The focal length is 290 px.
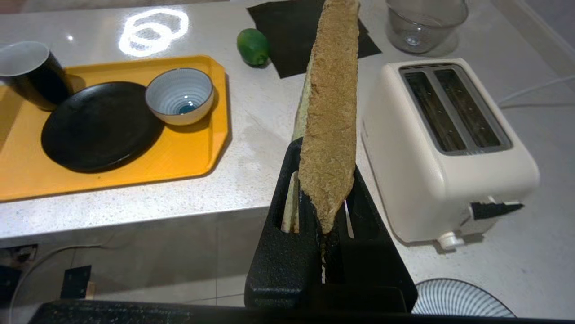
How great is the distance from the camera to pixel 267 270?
7.3 cm

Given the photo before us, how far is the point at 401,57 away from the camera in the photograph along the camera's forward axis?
657 mm

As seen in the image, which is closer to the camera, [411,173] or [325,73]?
[325,73]

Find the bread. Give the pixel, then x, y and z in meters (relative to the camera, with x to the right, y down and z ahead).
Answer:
[330, 112], at (0.013, -0.016, 0.093)

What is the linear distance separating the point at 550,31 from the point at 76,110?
1004mm

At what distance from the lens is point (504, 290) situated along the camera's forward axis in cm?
39.7

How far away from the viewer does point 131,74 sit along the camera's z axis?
0.606m

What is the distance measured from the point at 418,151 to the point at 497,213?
9.9 centimetres

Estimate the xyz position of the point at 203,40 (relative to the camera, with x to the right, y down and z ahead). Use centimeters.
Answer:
(-20.1, -28.5, 67.5)

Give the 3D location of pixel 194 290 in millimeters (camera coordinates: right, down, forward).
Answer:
(-384, 512, 1162)

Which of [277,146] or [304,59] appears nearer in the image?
[277,146]

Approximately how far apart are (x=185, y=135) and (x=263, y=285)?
0.497 m

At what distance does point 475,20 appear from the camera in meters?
0.743

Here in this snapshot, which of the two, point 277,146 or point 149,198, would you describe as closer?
point 149,198

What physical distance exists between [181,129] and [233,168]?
0.130 meters

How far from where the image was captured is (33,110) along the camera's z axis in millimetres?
548

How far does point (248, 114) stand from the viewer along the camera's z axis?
1.829 feet

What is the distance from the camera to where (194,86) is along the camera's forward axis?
539mm
